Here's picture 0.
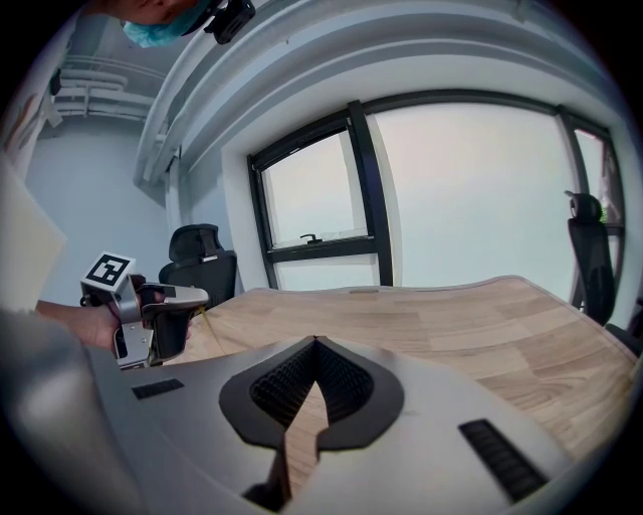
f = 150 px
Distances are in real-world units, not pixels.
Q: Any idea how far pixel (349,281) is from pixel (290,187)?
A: About 79.7 cm, straight-line.
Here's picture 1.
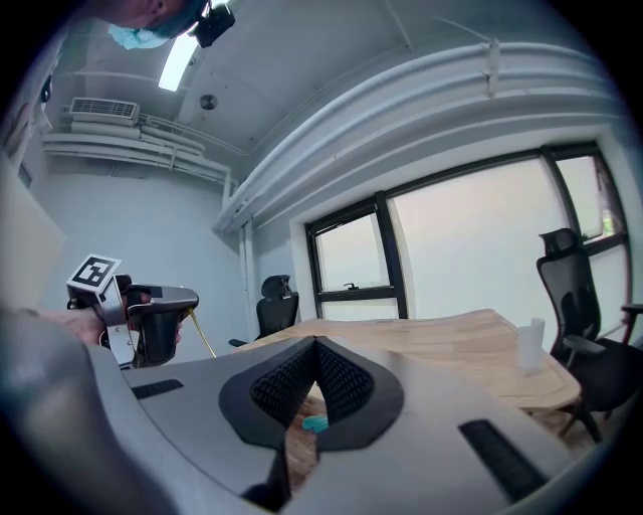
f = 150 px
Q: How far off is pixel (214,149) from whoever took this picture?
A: Roughly 157.0 cm from the viewpoint.
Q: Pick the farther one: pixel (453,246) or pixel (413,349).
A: Pixel (453,246) is the more distant one.
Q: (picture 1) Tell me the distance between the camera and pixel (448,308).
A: Somewhere near 96.4 cm.
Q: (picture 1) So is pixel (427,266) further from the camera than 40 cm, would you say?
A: yep
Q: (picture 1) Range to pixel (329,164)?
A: Depth: 110.6 cm.
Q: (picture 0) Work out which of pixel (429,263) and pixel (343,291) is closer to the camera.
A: Going with pixel (343,291).
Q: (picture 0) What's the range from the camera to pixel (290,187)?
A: About 104.3 cm.
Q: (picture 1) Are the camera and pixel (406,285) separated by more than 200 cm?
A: nope
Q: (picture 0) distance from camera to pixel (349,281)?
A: Looks like 100.1 cm.
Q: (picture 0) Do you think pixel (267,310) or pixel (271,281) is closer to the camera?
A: It's pixel (267,310).
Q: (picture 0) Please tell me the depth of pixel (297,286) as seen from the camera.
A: 118.8 cm, roughly.
